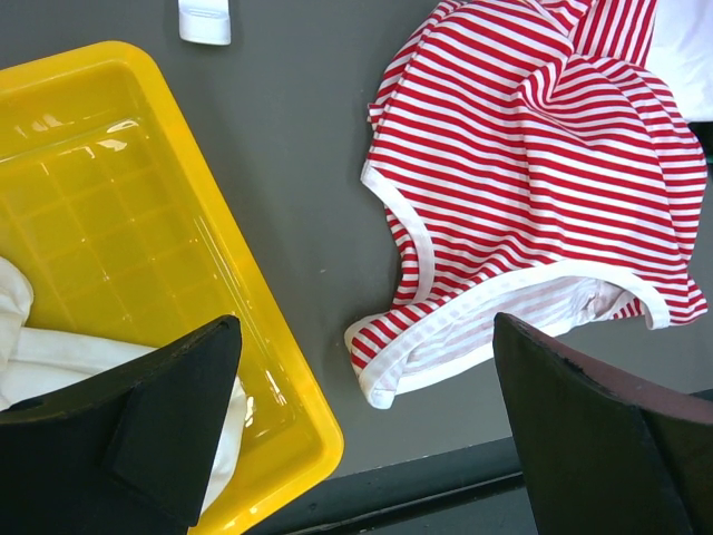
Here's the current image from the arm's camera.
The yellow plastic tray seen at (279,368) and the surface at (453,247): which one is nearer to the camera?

It's the yellow plastic tray seen at (279,368).

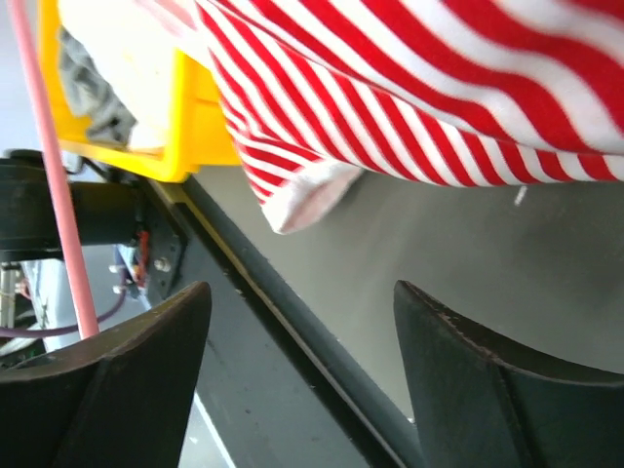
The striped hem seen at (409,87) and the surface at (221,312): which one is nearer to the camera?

It's the striped hem seen at (409,87).

